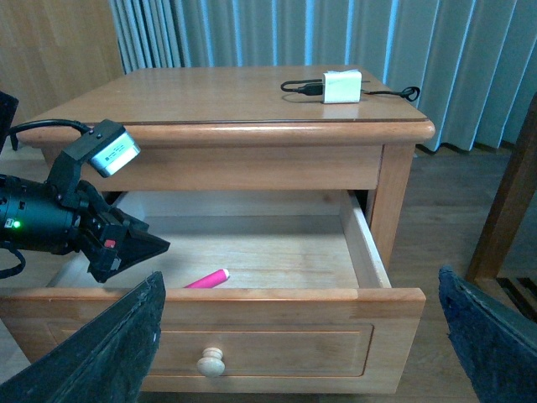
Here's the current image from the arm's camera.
Operator: What's the approach-axis offset to the open drawer @ (x=252, y=253) from the fingertips (cm)? Tell me briefly.
Robot: 31.6 cm along the approach axis.
Operator: Left or right of the claw is the open drawer @ (x=252, y=253)? Tell me briefly.
Robot: Left, that's it.
